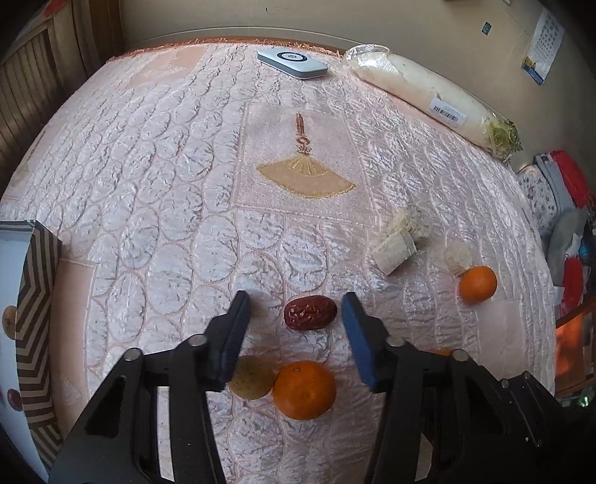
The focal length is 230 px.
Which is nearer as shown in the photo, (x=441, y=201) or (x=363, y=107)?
(x=441, y=201)

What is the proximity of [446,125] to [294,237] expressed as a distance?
1.012 ft

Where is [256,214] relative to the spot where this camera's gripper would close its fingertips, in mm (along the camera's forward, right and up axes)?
(18, -25, 54)

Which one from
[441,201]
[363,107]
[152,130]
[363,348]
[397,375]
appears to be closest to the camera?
[397,375]

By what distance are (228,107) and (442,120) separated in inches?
11.51

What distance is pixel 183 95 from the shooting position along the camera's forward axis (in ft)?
0.633

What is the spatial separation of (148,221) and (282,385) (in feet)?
0.425

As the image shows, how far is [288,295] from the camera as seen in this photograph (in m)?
0.130

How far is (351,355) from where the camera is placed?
0.396ft

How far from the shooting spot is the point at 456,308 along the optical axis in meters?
0.144

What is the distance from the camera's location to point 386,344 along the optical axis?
0.253 ft

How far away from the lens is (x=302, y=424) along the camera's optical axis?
99 mm

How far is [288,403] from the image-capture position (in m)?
0.087

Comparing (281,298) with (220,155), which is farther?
(220,155)

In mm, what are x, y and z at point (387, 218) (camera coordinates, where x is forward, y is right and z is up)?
(166, 71, 19)

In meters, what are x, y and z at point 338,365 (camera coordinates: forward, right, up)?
(0.117, 0.025, -0.070)

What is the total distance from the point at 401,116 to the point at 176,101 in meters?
0.271

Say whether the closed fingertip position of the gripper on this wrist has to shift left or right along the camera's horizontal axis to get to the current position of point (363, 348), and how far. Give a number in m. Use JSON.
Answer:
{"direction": "right", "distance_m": 0.028}

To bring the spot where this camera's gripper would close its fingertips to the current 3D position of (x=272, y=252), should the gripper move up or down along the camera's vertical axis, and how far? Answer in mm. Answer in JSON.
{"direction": "up", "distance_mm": 29}

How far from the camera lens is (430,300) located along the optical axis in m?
0.143

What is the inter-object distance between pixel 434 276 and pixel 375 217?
2.60 inches

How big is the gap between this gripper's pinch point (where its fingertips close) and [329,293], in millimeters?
22

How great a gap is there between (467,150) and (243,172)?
0.319 meters

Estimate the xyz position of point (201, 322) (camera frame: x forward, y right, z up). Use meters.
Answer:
(0.114, -0.052, -0.044)

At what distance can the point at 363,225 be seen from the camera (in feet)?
0.523

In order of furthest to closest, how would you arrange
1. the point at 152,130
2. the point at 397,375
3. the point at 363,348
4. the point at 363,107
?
the point at 363,107, the point at 152,130, the point at 363,348, the point at 397,375

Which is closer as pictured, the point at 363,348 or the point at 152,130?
the point at 363,348
